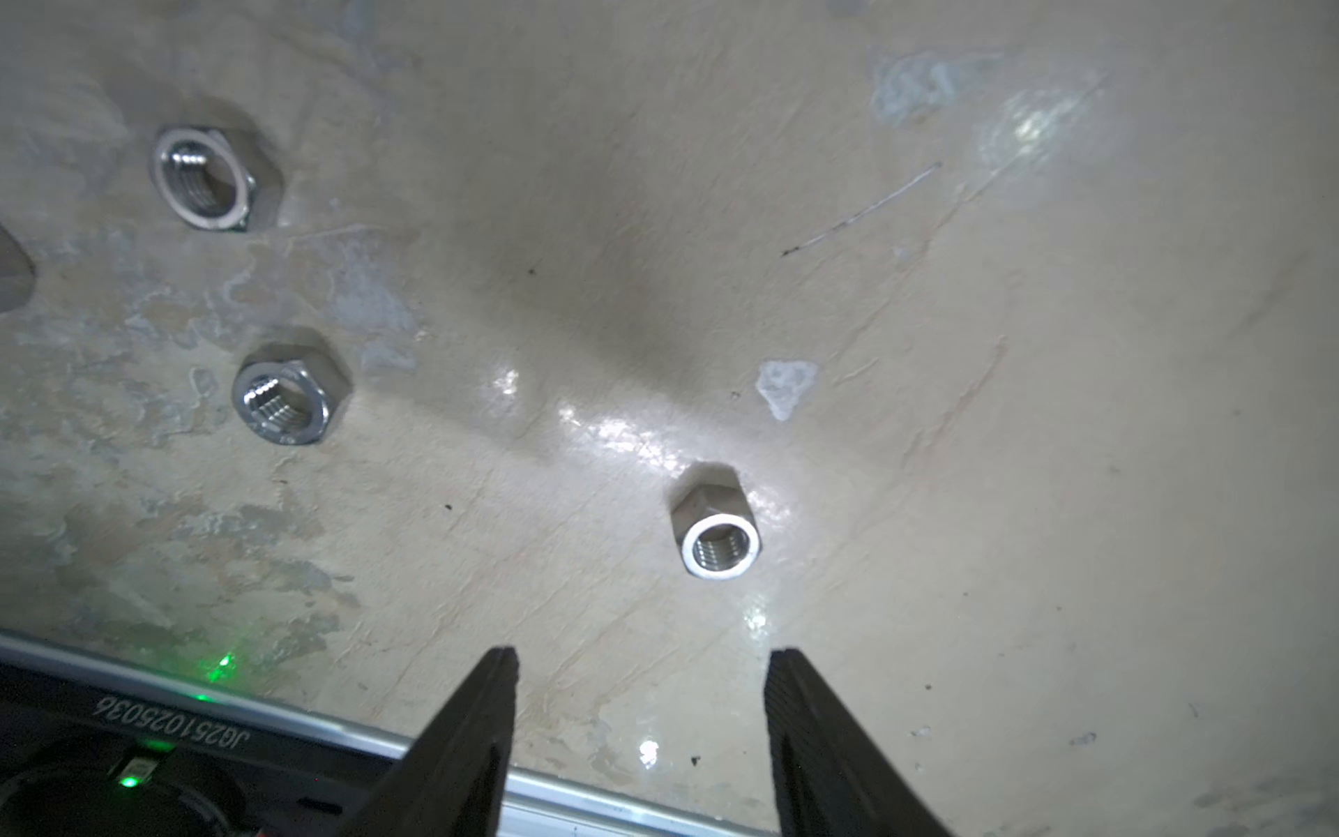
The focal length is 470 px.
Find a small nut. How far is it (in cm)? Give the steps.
Pixel: (290, 388)
Edge pixels: (262, 437), (313, 350)
Span in pixels = sqrt((313 - 262)^2 + (437 - 350)^2) = 101 px
True span ≈ 2.3 cm
Depth = focal length * true span / span in pixels = 470 * 2.3 / 101 = 10.7 cm
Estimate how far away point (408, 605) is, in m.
0.147
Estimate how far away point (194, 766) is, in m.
0.155
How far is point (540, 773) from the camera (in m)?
0.186
